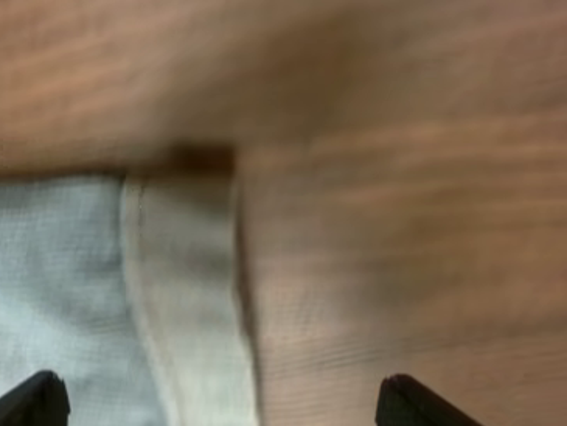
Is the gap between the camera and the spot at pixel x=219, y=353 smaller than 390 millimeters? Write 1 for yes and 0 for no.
1
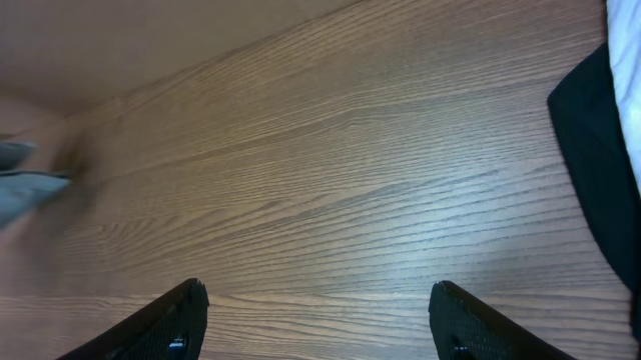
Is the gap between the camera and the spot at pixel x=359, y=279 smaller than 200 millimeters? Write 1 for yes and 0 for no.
0
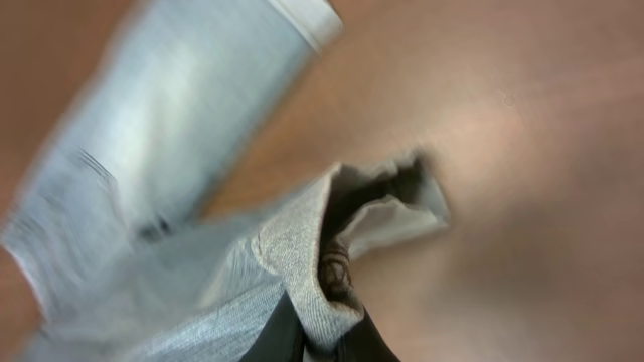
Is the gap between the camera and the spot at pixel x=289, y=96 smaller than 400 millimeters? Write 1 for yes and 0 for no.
1
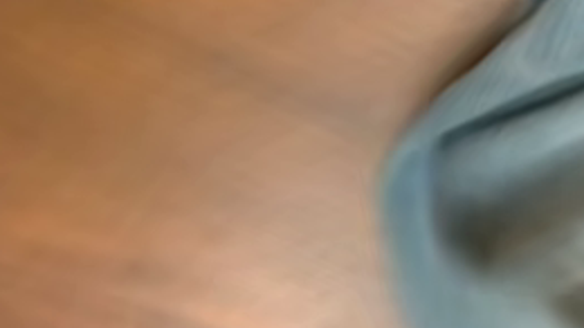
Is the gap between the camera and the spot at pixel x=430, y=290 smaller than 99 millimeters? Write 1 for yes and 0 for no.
0
